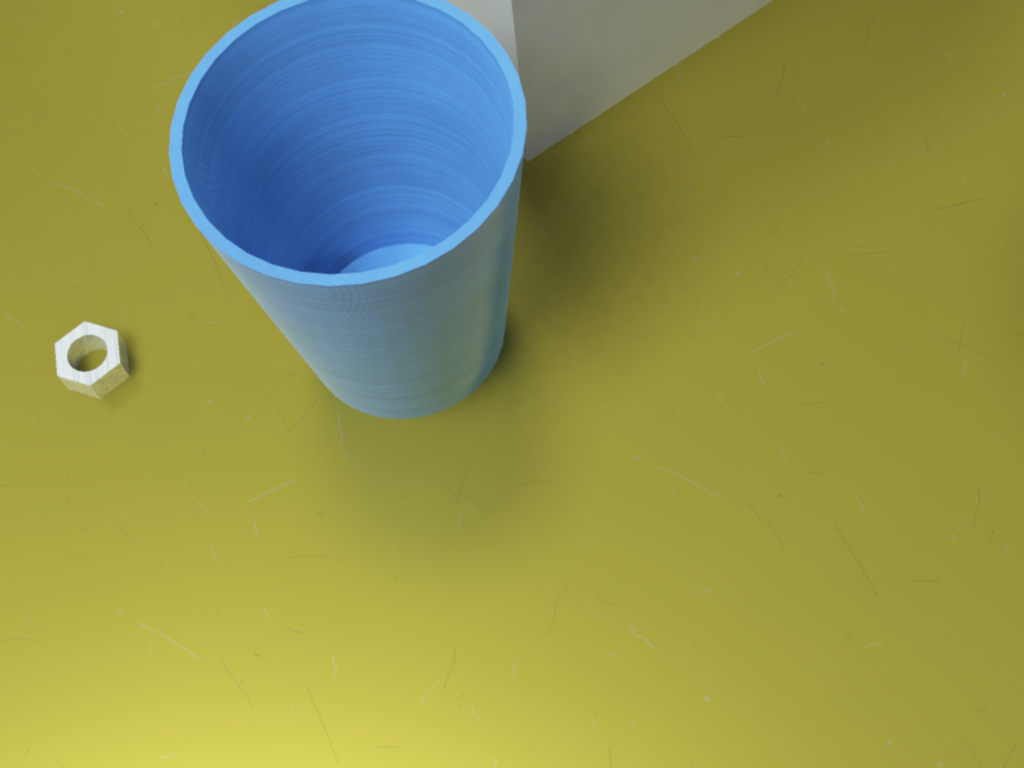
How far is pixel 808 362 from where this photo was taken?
0.45 m

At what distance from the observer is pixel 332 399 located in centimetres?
45.3

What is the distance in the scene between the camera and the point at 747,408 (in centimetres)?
44.3

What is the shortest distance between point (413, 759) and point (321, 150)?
0.563ft

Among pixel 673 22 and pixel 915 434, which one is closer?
pixel 915 434

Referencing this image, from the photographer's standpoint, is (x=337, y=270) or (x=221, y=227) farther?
(x=337, y=270)

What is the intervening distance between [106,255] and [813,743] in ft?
0.87

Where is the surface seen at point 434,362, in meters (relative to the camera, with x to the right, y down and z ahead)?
(-0.021, -0.006, 0.408)

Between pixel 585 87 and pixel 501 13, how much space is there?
5.5 cm

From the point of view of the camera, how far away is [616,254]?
0.47 m

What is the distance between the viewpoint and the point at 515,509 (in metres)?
0.43

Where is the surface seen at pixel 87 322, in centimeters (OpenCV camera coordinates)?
(-13.0, -1.9, 45.9)

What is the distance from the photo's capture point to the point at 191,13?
51.9 cm

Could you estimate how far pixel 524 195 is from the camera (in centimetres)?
47.9

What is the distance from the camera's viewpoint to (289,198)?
16.83 inches

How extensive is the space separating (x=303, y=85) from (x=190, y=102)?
0.136ft

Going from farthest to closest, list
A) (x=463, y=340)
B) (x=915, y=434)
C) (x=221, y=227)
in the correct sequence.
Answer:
1. (x=915, y=434)
2. (x=463, y=340)
3. (x=221, y=227)
